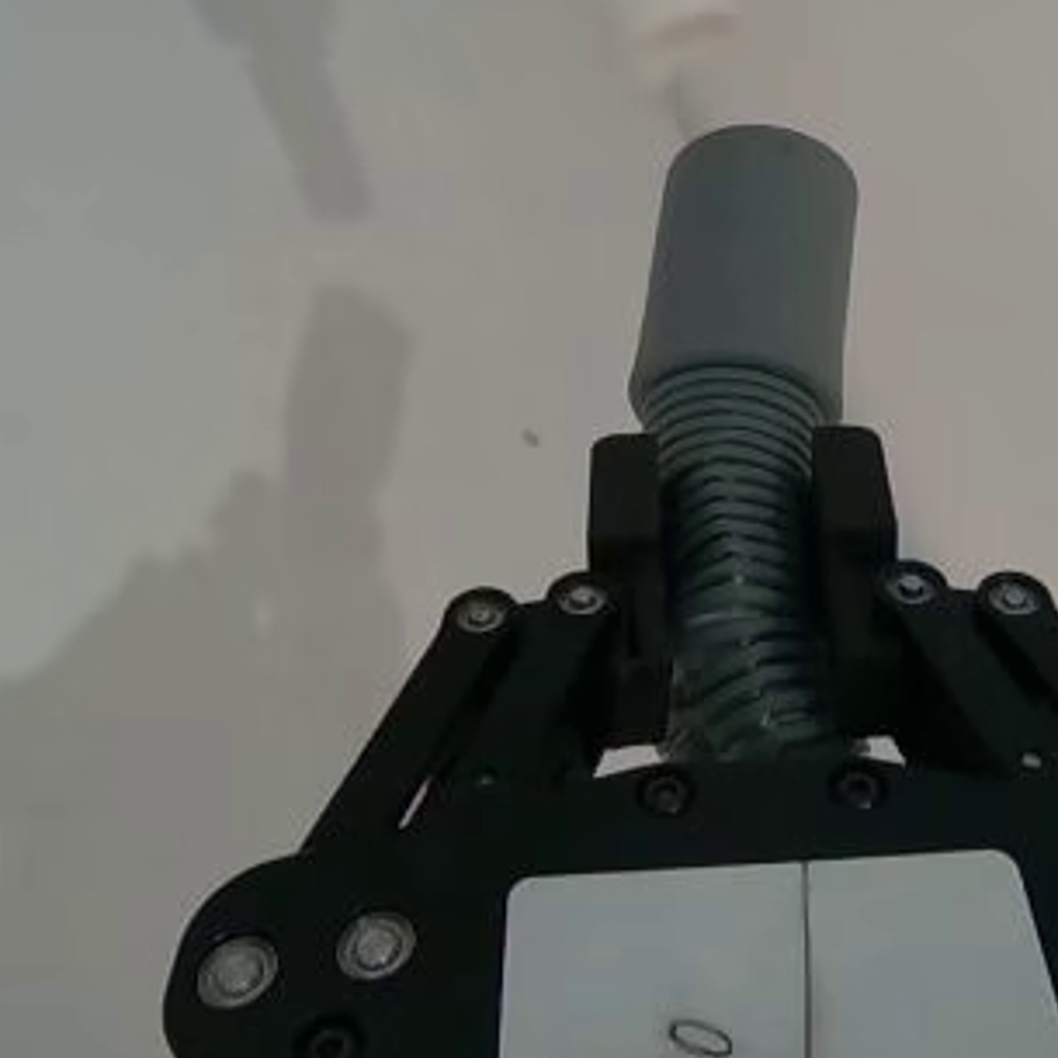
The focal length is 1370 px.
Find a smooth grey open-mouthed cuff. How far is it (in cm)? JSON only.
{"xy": [754, 272], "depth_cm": 17.1}
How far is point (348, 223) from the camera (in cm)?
31.9
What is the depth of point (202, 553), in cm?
25.6
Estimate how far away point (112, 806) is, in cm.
22.4
